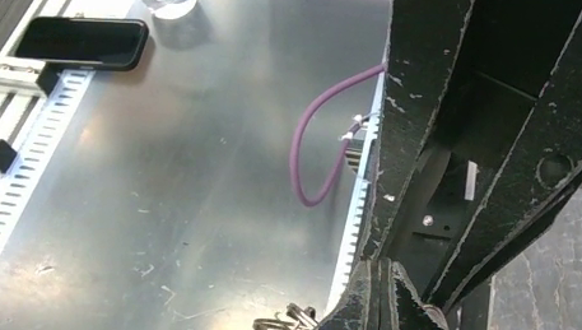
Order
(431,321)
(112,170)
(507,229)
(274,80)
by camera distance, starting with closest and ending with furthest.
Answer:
(431,321) < (507,229) < (112,170) < (274,80)

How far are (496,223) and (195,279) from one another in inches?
17.92

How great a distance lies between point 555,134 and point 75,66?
0.68 meters

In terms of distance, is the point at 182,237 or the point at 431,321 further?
the point at 182,237

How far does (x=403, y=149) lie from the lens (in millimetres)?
145

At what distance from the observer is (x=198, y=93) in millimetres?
683

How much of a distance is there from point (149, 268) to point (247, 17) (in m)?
0.35

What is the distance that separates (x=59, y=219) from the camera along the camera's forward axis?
0.61m

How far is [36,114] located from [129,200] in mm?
172

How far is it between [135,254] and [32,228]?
0.12 m

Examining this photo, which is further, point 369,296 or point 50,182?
point 50,182

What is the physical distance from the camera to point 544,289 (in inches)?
19.79

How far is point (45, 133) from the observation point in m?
0.68

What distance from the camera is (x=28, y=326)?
556 millimetres

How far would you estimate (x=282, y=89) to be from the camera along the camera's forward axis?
0.67 metres

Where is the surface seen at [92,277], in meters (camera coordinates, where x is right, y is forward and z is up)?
(-0.192, 0.574, -0.112)

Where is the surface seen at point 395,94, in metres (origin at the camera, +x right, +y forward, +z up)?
(0.027, 0.141, 0.018)

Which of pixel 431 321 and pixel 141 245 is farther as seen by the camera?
pixel 141 245

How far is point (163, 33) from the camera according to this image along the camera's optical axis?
74.0 centimetres

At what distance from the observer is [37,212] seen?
622 millimetres

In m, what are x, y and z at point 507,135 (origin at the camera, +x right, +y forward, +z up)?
(0.066, 0.161, 0.009)

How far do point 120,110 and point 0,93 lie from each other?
14.7cm

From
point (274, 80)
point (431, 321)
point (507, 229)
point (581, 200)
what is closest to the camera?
point (431, 321)
